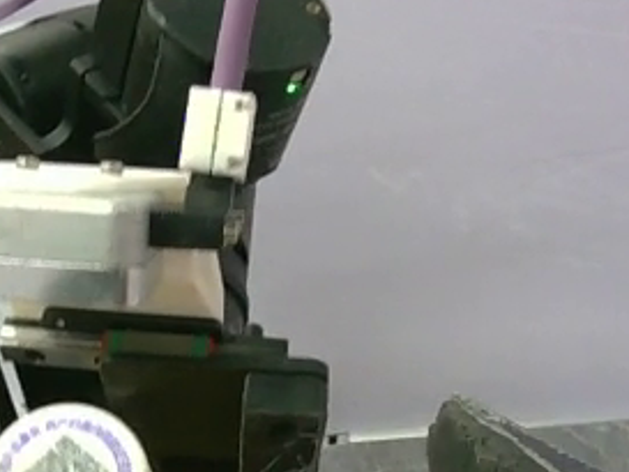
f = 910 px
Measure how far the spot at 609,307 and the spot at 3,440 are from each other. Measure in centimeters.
72.3 cm
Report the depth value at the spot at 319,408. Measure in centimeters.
22.8 cm
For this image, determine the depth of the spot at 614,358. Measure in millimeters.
825 mm
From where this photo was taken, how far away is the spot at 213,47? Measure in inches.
10.0 in
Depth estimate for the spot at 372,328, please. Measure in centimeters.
83.0 cm
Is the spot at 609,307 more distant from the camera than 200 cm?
No
